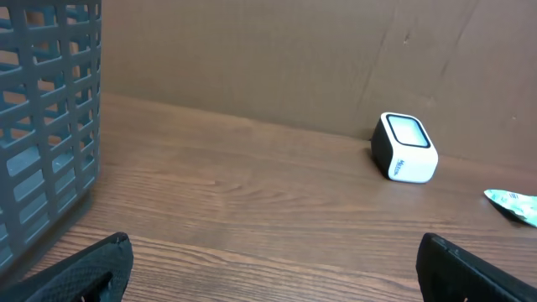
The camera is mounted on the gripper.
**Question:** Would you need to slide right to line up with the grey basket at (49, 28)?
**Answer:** no

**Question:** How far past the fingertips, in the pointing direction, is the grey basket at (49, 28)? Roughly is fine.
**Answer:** 13 cm

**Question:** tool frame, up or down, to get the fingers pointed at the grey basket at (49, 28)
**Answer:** up

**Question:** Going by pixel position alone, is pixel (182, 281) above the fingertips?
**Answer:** no

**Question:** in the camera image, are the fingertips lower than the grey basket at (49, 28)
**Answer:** yes

